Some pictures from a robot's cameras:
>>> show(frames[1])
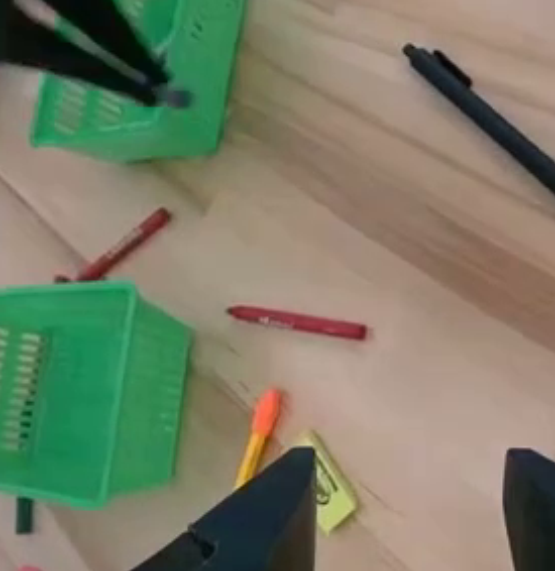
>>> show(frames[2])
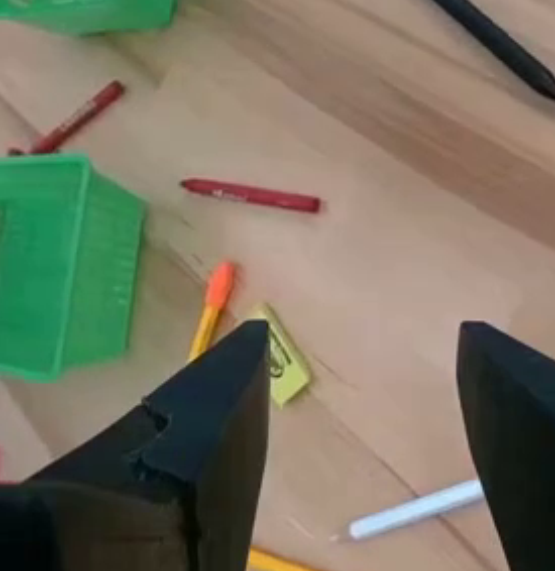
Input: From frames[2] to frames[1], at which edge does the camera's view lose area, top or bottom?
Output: bottom
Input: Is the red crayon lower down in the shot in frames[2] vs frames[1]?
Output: no
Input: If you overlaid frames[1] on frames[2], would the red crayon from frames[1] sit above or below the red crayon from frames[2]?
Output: below
